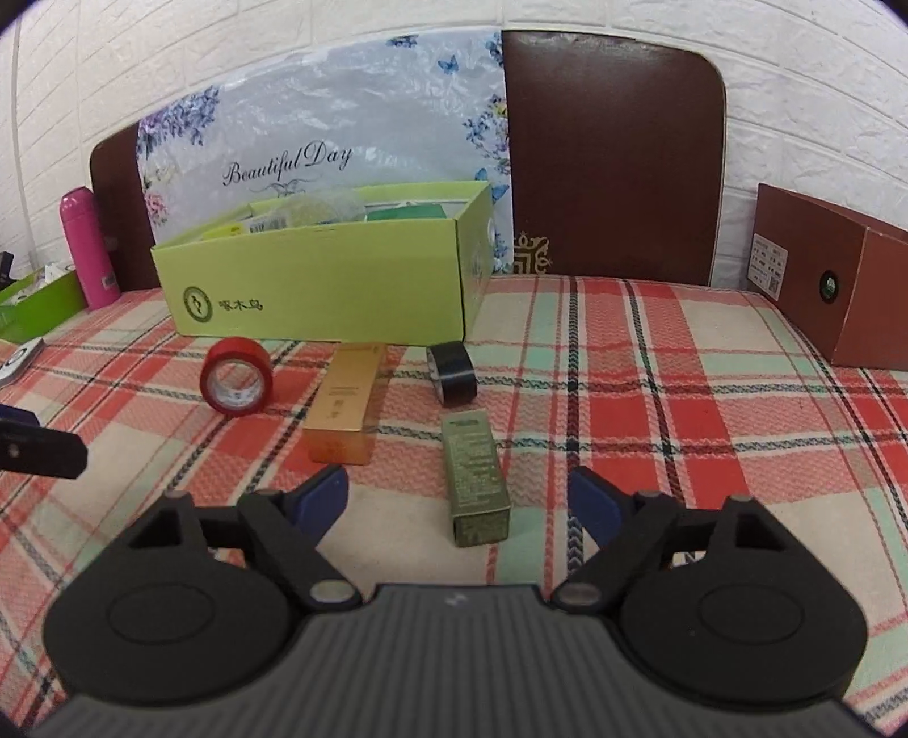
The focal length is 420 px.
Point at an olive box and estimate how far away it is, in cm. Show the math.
Position in the image: (476, 481)
Edge pixels: (446, 481), (502, 474)
Apparent size = √((502 − 446)² + (481 − 474)²) = 56 px
Physical size ≈ 2.3 cm
Depth = focal length × physical size ÷ apparent size = 420 × 2.3 ÷ 56 = 17.2 cm
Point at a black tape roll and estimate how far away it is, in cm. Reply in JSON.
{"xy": [451, 372], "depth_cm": 22.6}
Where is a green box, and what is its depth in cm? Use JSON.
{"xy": [324, 283], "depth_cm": 27.7}
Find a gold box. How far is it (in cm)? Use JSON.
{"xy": [344, 406], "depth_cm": 20.6}
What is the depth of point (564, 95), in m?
0.315
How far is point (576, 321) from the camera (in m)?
0.305
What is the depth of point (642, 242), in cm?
37.0
